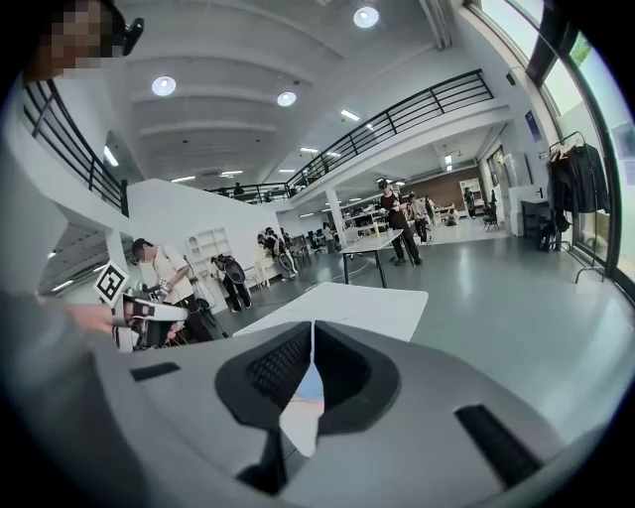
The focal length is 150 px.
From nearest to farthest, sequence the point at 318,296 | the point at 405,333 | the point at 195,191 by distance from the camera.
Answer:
the point at 405,333
the point at 318,296
the point at 195,191

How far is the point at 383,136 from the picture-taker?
3.34 meters

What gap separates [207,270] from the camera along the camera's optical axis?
10.598 ft

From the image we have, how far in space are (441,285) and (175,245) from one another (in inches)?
208.39

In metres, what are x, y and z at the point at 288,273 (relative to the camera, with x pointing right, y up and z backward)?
(-0.750, -0.621, -4.065)

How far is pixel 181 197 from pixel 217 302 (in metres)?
2.81

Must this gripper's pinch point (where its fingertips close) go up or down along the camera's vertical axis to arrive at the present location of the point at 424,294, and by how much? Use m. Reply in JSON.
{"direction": "down", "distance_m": 0.138}

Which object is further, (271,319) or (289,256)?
(289,256)

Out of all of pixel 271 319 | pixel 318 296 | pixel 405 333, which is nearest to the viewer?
pixel 405 333

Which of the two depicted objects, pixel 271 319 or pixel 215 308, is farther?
pixel 215 308

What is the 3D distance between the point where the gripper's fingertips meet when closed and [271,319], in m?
0.78

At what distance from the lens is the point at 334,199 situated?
4891 millimetres

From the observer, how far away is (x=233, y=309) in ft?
9.76

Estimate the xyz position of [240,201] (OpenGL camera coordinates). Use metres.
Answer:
(-2.187, 1.431, -4.014)

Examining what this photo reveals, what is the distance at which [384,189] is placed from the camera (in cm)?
247.0

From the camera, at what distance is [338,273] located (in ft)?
11.61

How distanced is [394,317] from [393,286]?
1903 millimetres

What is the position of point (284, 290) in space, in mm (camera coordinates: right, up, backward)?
(-743, -939, -3468)

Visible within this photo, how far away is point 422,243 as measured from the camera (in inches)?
145.64

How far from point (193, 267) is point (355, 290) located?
3861 mm

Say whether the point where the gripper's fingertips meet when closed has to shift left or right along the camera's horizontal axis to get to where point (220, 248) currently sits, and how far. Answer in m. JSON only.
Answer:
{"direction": "left", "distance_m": 2.437}

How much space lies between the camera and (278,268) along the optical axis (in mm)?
4463

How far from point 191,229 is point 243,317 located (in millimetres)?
2522

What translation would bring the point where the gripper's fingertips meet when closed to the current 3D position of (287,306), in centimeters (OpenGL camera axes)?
(-16.8, -29.0, -78.5)

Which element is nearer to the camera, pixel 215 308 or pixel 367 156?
pixel 215 308

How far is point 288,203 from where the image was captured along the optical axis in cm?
594.2

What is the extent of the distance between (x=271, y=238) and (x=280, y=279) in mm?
1292
